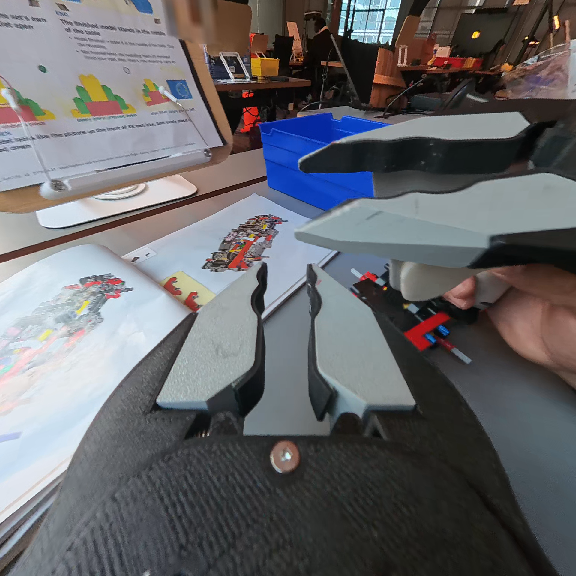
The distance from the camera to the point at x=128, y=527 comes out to 41 millimetres.
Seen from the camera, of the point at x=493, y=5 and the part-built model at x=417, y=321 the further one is the point at x=493, y=5.
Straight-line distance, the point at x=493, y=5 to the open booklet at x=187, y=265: 8079 millimetres.
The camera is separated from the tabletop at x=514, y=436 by 173 millimetres.
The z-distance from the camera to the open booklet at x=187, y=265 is 282 millimetres.
